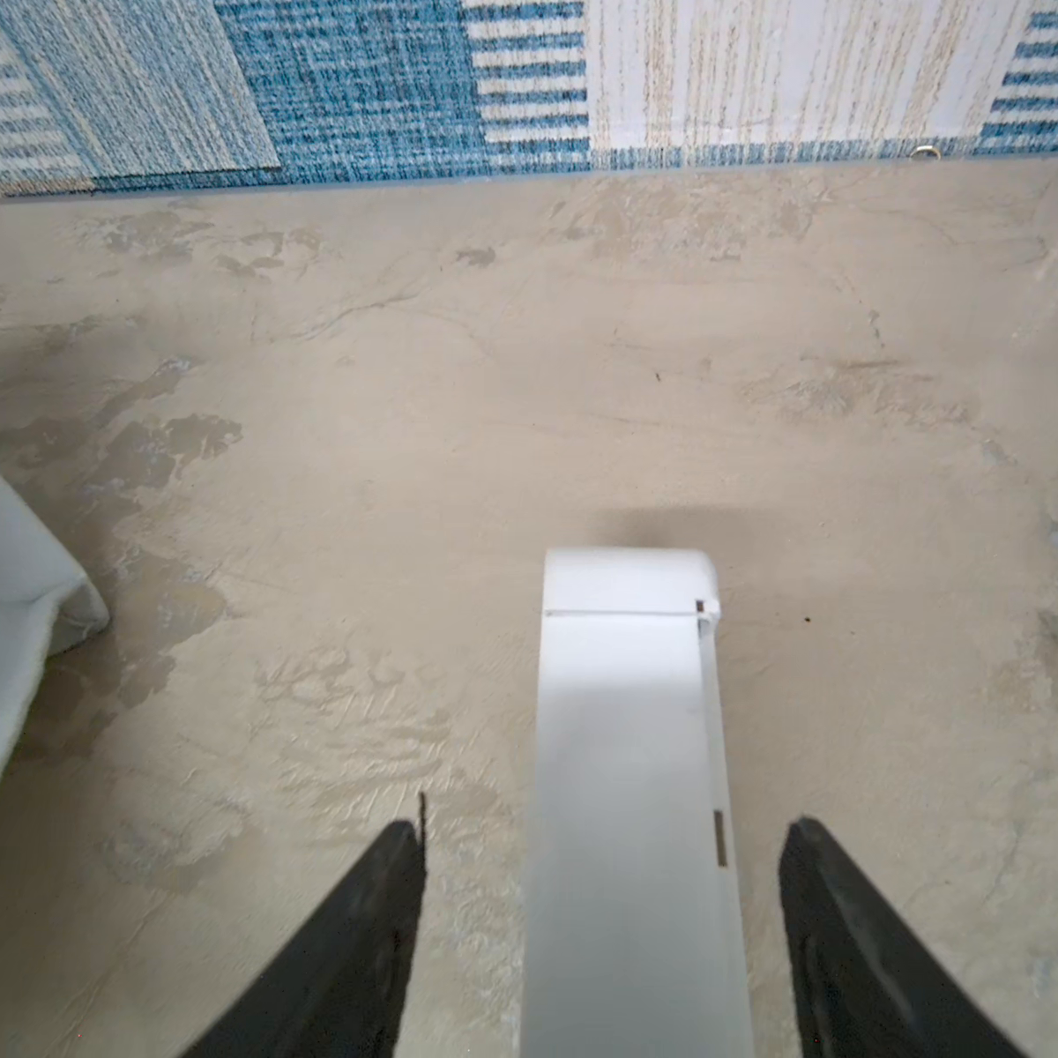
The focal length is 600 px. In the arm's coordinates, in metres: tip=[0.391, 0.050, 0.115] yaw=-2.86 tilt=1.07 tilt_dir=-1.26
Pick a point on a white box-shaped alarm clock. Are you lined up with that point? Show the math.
White box-shaped alarm clock: pixel (627, 733)
Where the gripper would land if lowered straight down: (612, 885)
Offset right in the image ~ 0.003 m
Offset up in the image ~ 0.028 m
Image right, in the arm's axes = (cos(yaw), sin(yaw)) = (cos(-2.86), sin(-2.86)) = (-0.961, -0.278)
Image up, in the arm's axes = (-sin(yaw), cos(yaw)) = (0.278, -0.961)
Move = offset right * image right + offset up * image up = 0.003 * (-0.961, -0.278) + 0.028 * (0.278, -0.961) = (0.005, -0.028) m
Target = tip + move = (0.391, 0.050) + (0.005, -0.028) = (0.396, 0.022) m
Distance to move = sqrt(0.005**2 + (-0.028)**2) = 0.028 m
Lined up (within 0.02 m)? 0.028 >= 0.02, so no
